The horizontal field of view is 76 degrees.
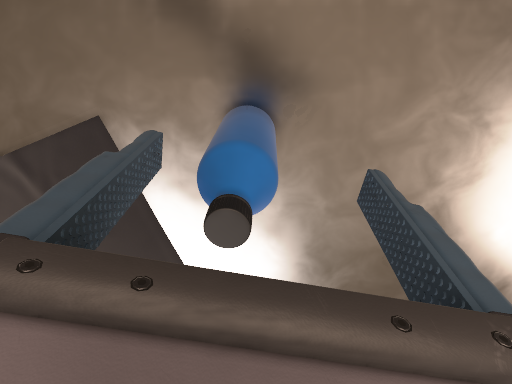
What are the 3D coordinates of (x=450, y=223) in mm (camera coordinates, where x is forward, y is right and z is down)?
(444, 266, 43)

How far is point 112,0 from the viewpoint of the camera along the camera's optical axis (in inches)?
13.47

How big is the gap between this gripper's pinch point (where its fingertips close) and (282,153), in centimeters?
20.6

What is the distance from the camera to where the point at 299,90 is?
37.5 cm

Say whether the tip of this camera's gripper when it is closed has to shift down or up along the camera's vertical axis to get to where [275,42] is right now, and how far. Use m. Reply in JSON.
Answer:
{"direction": "up", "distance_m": 0.147}

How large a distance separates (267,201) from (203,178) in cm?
5.4

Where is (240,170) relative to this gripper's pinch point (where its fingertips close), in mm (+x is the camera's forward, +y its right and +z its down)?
(27, -16, 0)

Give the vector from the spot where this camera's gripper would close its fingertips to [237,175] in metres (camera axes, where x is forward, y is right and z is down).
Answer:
(0.024, -0.018, 0.004)

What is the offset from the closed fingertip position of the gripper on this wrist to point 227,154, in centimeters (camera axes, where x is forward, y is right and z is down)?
(3.6, -2.6, -1.3)

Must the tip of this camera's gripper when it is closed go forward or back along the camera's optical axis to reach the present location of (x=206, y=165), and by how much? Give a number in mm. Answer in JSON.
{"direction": "forward", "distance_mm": 42}

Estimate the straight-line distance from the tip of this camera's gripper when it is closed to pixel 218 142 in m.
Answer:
0.07

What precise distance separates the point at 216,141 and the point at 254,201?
67 mm

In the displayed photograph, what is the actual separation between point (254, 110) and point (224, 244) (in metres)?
0.20

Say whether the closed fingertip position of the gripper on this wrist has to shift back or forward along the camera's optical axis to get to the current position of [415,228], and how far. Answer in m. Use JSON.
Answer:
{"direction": "back", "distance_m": 0.066}

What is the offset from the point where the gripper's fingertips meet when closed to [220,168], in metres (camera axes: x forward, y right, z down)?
(0.031, -0.031, -0.002)

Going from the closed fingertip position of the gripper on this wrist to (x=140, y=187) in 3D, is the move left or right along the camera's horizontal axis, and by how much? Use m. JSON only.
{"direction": "left", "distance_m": 0.066}

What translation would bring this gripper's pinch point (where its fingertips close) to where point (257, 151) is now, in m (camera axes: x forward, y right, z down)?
(0.043, -0.004, -0.016)

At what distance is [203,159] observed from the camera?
0.26 m

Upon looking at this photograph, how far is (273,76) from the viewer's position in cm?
36.9

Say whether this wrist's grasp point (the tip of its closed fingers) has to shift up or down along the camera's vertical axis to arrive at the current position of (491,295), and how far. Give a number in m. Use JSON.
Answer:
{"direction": "down", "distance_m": 0.049}
